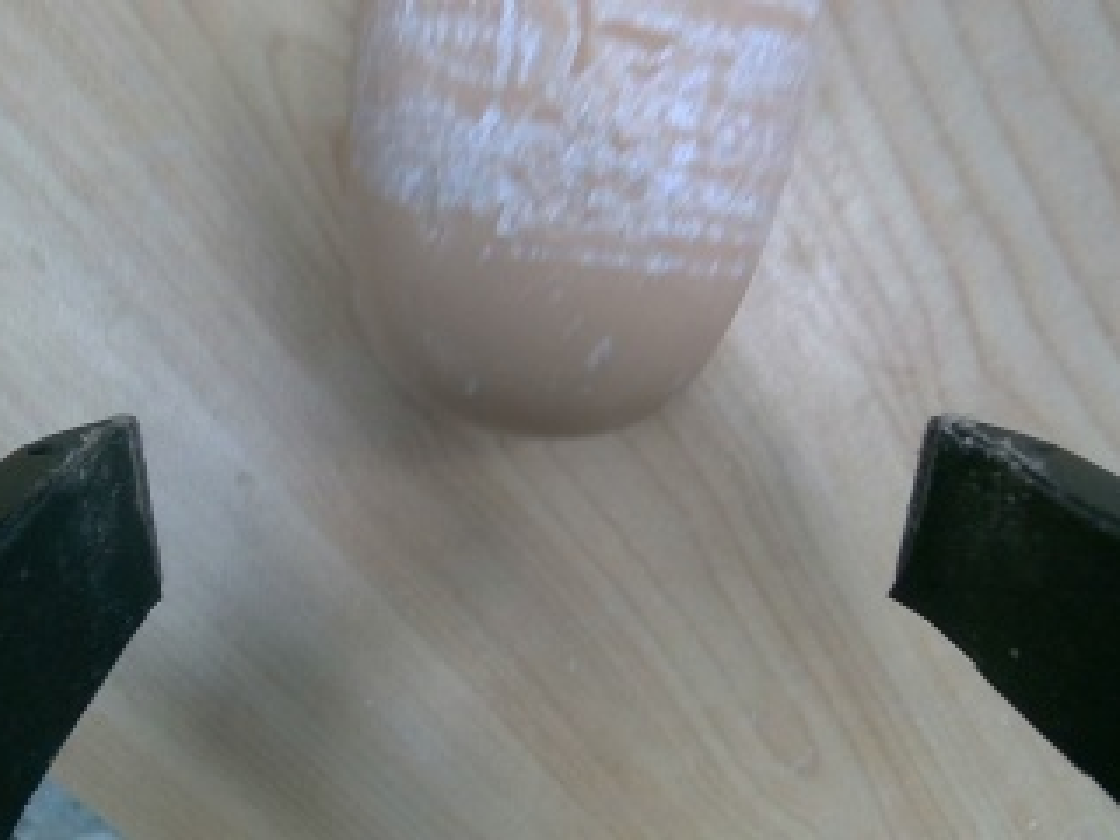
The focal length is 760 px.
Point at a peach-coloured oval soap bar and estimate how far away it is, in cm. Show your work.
Pixel: (575, 124)
Edges: (351, 217), (771, 217)
Size in the image = 771 - 351 = 420 px
True size ≈ 5.4 cm
Depth = focal length * true size / size in the image = 760 * 5.4 / 420 = 9.8 cm
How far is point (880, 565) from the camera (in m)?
0.142
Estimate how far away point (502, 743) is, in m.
0.154
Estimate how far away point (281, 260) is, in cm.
11.9
